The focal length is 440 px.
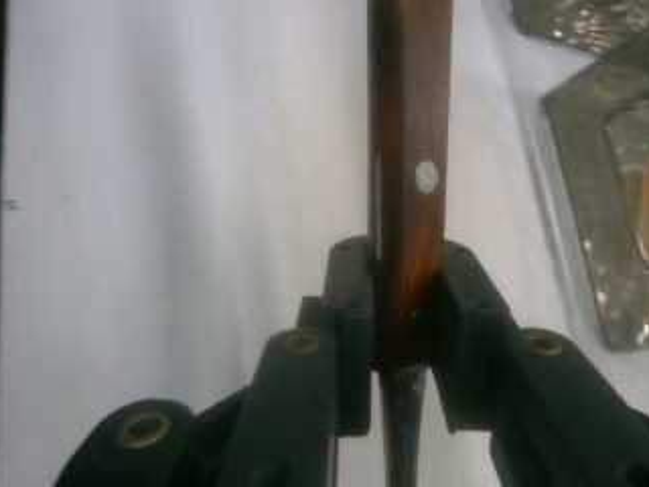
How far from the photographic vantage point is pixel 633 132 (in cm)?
20.0

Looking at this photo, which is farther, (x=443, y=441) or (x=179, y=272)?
(x=443, y=441)

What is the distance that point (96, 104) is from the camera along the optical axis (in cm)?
14.0

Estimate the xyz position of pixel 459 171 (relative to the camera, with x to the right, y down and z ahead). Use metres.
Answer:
(0.064, -0.034, 0.203)

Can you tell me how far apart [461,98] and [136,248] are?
167 mm

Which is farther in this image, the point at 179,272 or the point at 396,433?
the point at 179,272

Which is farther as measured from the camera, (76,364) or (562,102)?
(562,102)

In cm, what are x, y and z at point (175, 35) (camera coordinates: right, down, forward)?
(-5.2, -7.3, 15.8)

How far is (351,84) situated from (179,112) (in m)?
0.075

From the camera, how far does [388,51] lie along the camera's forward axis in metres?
0.071

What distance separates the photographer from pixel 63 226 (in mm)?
128

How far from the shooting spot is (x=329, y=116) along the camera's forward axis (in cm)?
17.9

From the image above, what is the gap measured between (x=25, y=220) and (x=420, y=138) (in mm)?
109

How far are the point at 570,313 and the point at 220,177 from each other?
0.589ft

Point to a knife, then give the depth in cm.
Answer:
(410, 173), 7.6 cm

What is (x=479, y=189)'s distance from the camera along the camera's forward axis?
8.11 inches

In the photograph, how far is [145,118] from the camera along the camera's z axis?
0.479 feet

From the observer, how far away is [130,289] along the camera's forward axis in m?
0.131
